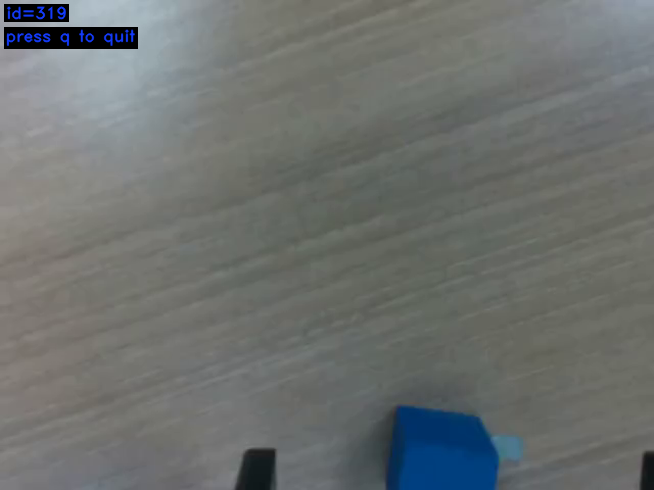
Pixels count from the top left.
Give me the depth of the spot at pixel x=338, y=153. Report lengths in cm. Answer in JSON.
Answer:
{"result_cm": 17.9}
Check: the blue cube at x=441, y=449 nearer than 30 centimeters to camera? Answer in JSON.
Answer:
{"result": true}
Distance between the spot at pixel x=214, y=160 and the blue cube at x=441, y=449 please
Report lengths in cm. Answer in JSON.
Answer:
{"result_cm": 10.1}
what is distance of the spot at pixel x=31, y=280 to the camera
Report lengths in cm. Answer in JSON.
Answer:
{"result_cm": 18.5}
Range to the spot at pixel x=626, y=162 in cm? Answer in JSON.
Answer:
{"result_cm": 17.9}
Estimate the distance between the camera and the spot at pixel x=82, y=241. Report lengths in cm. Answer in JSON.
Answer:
{"result_cm": 18.3}
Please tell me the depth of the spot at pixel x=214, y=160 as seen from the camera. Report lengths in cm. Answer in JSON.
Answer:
{"result_cm": 18.0}
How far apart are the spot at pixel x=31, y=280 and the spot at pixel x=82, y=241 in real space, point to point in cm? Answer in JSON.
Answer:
{"result_cm": 1.9}
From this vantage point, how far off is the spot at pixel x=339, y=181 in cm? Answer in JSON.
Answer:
{"result_cm": 18.0}
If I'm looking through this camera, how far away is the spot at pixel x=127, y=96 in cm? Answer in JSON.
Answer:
{"result_cm": 17.7}
